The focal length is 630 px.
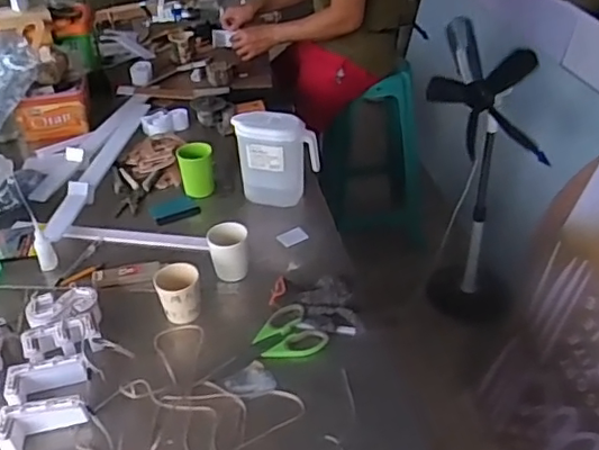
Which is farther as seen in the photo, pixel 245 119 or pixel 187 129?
pixel 187 129

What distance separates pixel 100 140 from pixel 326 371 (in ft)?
3.079

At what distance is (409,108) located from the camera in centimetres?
223.1

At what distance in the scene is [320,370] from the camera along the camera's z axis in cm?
100.1

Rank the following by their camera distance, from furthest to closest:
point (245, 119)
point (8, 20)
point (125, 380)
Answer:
point (8, 20) > point (245, 119) > point (125, 380)

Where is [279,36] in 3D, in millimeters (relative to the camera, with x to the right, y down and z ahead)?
(-64, -604, 2025)

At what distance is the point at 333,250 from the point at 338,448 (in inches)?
19.16

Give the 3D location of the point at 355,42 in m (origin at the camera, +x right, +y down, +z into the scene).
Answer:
(0.191, -0.619, 2.126)

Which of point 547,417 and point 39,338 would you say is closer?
point 39,338

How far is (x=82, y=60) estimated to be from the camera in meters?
1.904

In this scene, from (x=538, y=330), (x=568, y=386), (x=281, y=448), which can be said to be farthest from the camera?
(x=538, y=330)

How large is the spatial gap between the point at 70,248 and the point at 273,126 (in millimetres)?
475

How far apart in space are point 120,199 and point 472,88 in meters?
1.057

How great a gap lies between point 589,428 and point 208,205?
3.293 ft

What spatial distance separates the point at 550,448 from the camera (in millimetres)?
1498

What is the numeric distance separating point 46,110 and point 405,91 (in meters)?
1.174

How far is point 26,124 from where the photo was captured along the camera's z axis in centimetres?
167.5

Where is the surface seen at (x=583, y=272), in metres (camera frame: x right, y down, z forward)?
(0.696, 0.117, 1.514)

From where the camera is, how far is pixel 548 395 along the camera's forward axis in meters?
1.570

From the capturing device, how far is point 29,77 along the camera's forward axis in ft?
5.305

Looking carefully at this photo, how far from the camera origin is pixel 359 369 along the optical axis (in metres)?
1.000

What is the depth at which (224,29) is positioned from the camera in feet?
6.872
